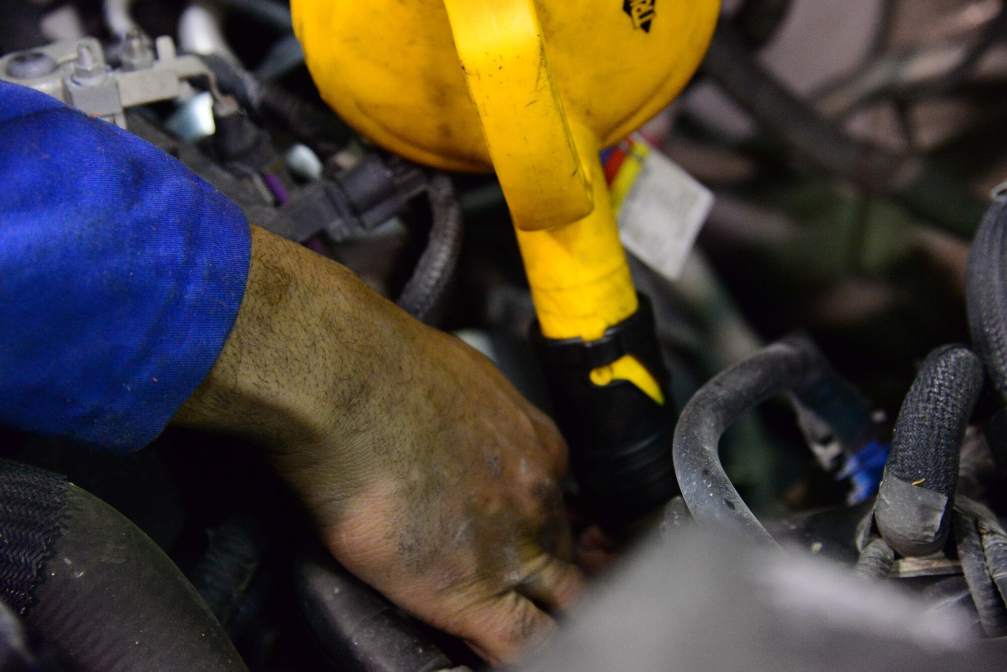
Is it more than 600 millimetres from the camera to the black rubber hose at 836,141?

no

The white label sticker at 662,213 and the point at 958,130: which of them is farther from the lens?

point at 958,130

Depth of the point at 485,532 from the viewer? (Unit: mm) Leave out the unit.

309

i need the depth for the point at 704,109
(Unit: mm) Leave out the unit.

620

